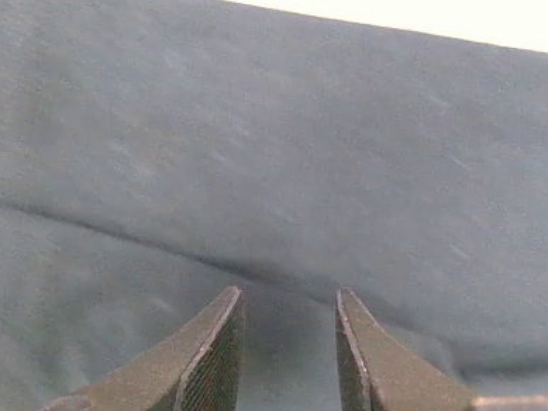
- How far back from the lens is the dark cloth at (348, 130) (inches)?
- 7.2 inches
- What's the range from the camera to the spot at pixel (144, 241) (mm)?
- 176 millimeters
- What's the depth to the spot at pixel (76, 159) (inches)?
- 6.8 inches
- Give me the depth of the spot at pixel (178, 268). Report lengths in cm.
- 17.8 centimeters
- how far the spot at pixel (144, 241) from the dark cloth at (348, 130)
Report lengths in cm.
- 7.5 centimeters
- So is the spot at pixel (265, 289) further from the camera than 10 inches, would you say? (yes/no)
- No
